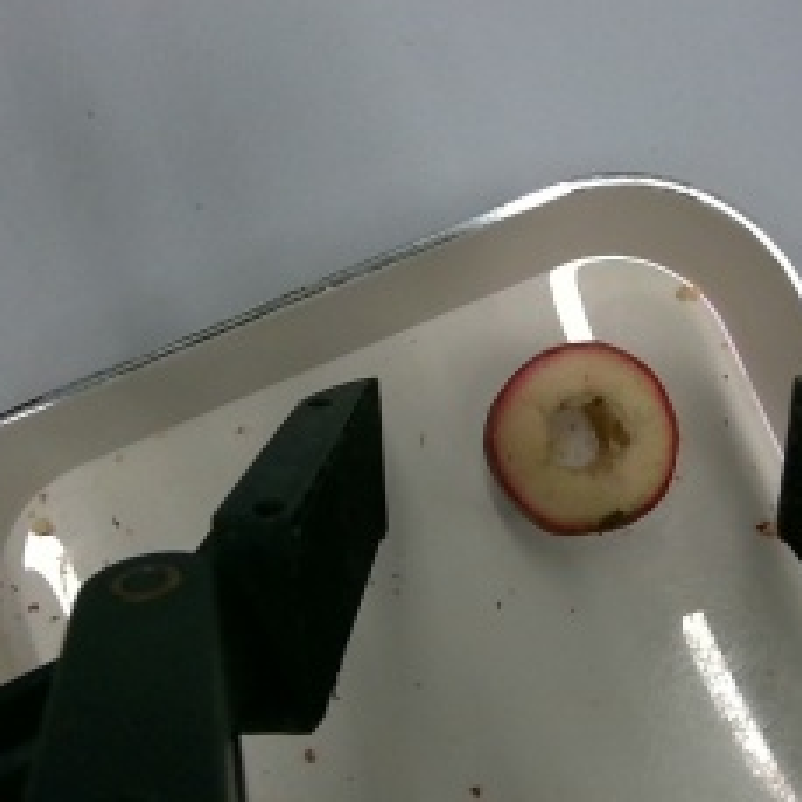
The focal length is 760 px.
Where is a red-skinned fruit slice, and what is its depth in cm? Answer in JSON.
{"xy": [583, 422], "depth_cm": 11.4}
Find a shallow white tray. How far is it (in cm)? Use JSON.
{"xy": [628, 663], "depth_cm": 12.6}
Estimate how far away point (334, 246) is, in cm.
13.6
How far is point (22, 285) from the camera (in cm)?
13.5
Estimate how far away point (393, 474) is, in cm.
12.9
